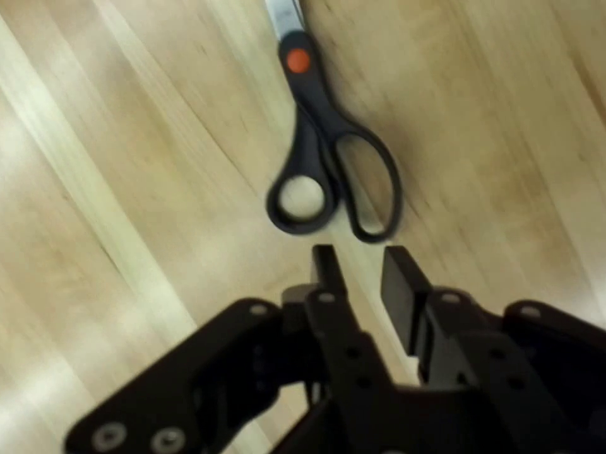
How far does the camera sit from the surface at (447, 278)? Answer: Somewhere near 257 millimetres.
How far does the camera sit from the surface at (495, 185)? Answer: Somewhere near 238 millimetres.
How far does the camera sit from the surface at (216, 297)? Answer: Somewhere near 284 millimetres.
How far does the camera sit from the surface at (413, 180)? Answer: Somewhere near 243 millimetres.
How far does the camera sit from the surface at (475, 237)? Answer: Somewhere near 248 millimetres.
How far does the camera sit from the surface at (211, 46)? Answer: Somewhere near 237 millimetres.
